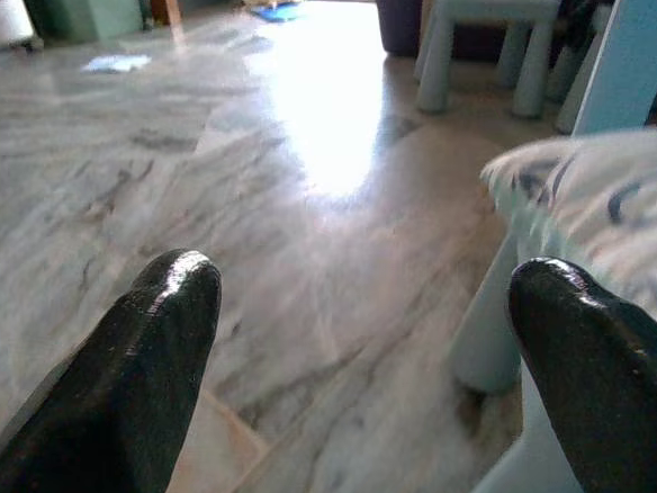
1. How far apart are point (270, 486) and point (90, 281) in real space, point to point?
~45 cm
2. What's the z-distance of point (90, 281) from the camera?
~72 cm
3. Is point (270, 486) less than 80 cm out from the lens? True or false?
True
